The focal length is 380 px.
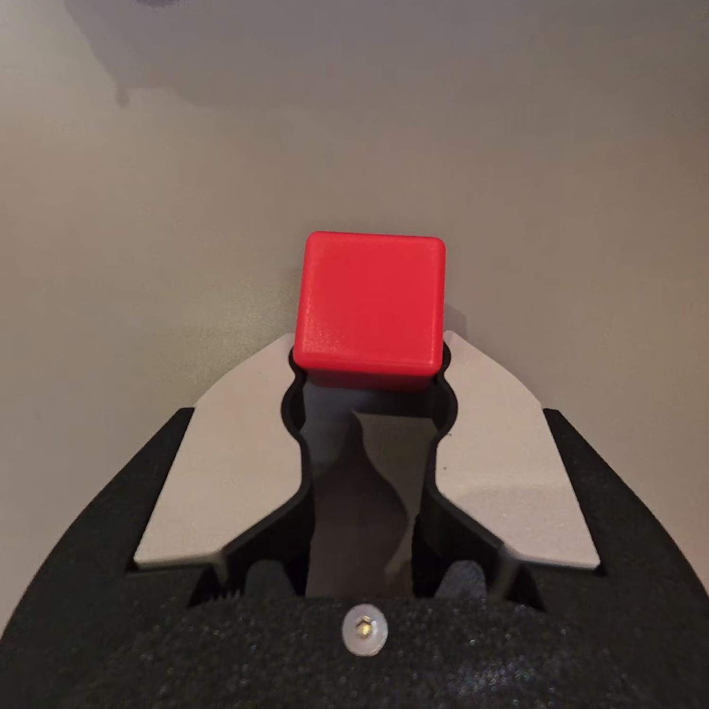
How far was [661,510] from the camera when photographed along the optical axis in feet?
0.413

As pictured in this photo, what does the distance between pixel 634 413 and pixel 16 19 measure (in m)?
0.330

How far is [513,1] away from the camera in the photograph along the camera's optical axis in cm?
18.3

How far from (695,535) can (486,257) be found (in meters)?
0.122

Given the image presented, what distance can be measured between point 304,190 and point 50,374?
12.4cm

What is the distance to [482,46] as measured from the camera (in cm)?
17.8

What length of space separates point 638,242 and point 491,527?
0.480 ft

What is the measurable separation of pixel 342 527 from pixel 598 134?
19.3cm

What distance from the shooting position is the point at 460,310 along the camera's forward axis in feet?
0.487

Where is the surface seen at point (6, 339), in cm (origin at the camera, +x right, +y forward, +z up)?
(-13.7, 15.8, 0.5)

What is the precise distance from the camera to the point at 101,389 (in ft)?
0.492

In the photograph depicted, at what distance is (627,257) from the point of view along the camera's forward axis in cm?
14.9

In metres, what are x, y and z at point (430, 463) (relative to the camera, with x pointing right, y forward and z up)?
(0.016, 0.077, -0.022)

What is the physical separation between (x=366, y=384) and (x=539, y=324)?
0.073m

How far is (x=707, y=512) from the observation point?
0.125 meters

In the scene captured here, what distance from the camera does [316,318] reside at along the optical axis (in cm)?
10.7

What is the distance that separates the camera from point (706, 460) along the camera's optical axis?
129mm

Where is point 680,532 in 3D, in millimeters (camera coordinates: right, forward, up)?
(112, 124, -61)
